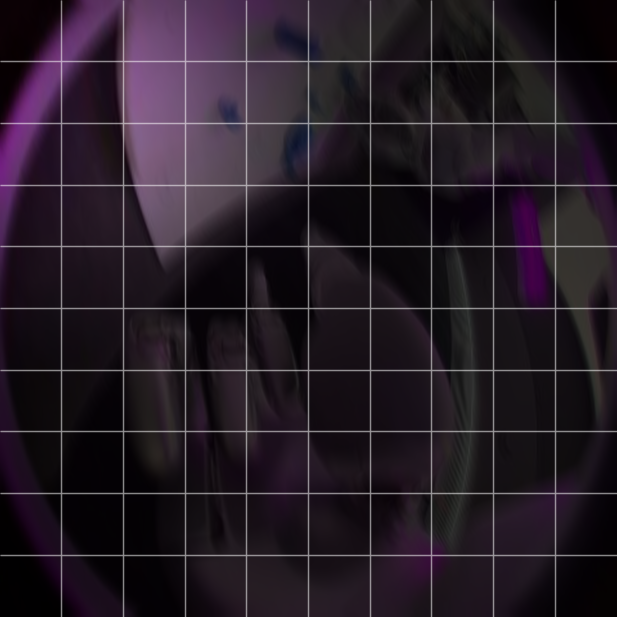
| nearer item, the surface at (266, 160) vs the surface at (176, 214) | surface at (176, 214) |
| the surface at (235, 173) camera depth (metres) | 0.185 |
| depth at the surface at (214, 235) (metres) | 0.253 |
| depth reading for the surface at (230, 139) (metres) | 0.138 |
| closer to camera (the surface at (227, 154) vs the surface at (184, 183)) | surface at (184, 183) |
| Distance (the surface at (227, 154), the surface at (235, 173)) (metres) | 0.034 |
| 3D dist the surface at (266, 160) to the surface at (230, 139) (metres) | 0.089 |
